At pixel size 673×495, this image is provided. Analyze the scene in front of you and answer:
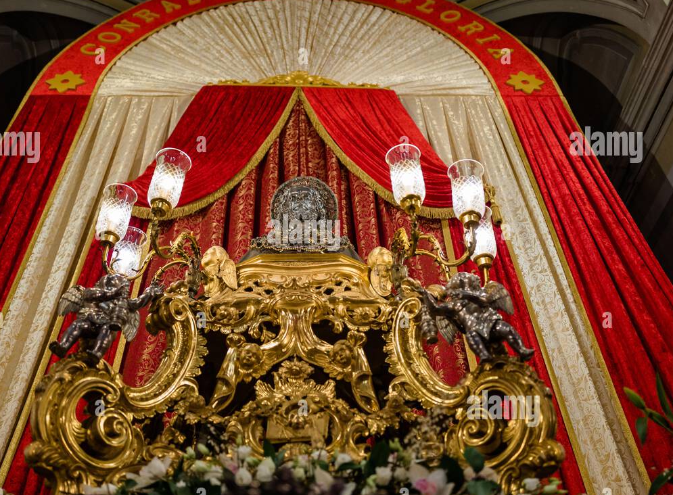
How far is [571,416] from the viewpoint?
2.98 metres

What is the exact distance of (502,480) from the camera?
2.16 metres

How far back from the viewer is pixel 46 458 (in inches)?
83.3

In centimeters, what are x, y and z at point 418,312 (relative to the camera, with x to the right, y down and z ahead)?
(27, 21, 264)

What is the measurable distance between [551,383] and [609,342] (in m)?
0.31

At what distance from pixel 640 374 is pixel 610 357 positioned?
0.14 m

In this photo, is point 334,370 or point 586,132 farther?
point 586,132

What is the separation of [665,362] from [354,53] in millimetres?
2806

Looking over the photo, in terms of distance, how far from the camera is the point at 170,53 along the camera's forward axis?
5.00 m

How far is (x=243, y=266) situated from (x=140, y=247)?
0.38 m

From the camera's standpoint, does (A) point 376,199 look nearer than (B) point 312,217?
No

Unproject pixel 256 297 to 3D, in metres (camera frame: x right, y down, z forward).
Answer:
(-0.28, 0.17, 2.75)

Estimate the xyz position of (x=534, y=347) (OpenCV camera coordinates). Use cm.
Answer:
(80, 40, 324)

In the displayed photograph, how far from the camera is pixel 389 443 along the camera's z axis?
6.44 feet

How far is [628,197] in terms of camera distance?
16.4ft

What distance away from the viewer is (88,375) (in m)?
2.31

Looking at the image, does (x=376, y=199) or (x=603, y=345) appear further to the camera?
(x=376, y=199)

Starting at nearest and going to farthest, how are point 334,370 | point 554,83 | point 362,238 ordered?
point 334,370
point 362,238
point 554,83

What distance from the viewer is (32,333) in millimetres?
3164

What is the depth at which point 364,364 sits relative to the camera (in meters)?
2.62

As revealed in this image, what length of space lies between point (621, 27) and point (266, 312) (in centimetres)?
373

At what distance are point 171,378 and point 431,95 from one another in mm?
2783

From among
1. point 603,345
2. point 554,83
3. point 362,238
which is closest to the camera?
point 603,345
